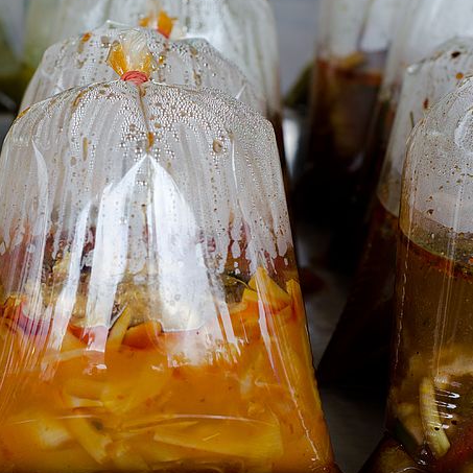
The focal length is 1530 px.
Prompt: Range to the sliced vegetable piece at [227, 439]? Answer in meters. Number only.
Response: 0.590

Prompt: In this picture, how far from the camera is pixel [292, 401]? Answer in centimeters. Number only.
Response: 60.0

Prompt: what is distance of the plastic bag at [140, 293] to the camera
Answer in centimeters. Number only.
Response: 57.9

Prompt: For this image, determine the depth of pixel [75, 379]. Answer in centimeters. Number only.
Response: 58.2

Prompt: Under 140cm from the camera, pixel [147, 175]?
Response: yes

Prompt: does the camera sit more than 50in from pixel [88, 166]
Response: no

